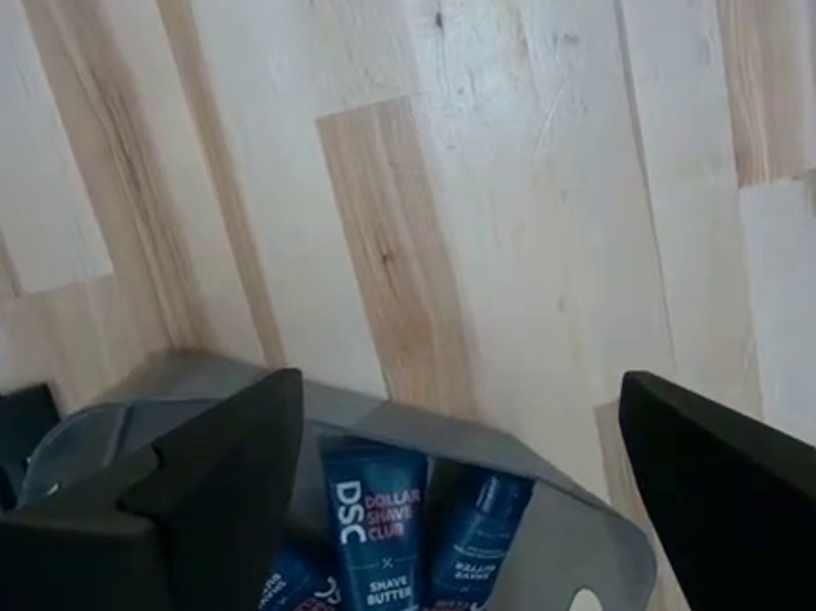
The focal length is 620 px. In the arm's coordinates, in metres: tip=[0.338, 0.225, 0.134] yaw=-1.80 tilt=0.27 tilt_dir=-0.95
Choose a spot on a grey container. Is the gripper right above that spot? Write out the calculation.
Grey container: at (594, 534)
Where the gripper would land: (365, 278)
Gap right in the picture ≈ 0.076 m
Gap up in the picture ≈ -0.088 m
Picture right, in the arm's axes = (cos(yaw), sin(yaw)) = (cos(-1.80), sin(-1.80)) = (-0.227, -0.974)
Picture up, in the arm's axes = (-sin(yaw), cos(yaw)) = (0.974, -0.227)
Move = gap right × picture right + gap up × picture up = 0.076 × (-0.227, -0.974) + (-0.088) × (0.974, -0.227) = (-0.103, -0.054) m
Goal = tip + move = (0.338, 0.225) + (-0.103, -0.054) = (0.235, 0.171) m
Length of the move = √((-0.103)² + (-0.054)²) = 0.116 m
Lined up (within 0.02 m)? 0.116 ≥ 0.02, so no
